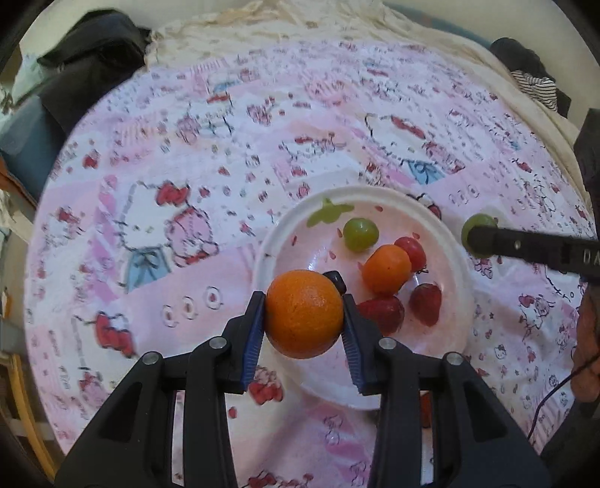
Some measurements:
Distance of the spot at pixel [170, 362] from the lens?
(a) 2.2 cm
(b) 11.1 cm
(c) 3.8 cm
(d) 6.5 cm
Answer:
(d)
Please report the distance between the lens and the spot at pixel [195, 58].
(a) 49.7 cm
(b) 24.8 cm
Answer:
(a)
Tell me how far into the scene the spot at pixel [209, 217] sits, measured from the camera.
(a) 38.7 cm
(b) 145.4 cm
(c) 20.0 cm
(d) 75.0 cm
Answer:
(c)
The spot at pixel [300, 341] or the spot at pixel [158, 97], farther from camera?
(a) the spot at pixel [300, 341]
(b) the spot at pixel [158, 97]
Answer:
(b)
Of the spot at pixel [360, 101] and the spot at pixel [432, 224], which has the smaller depth?
(a) the spot at pixel [360, 101]
(b) the spot at pixel [432, 224]
Answer:
(b)
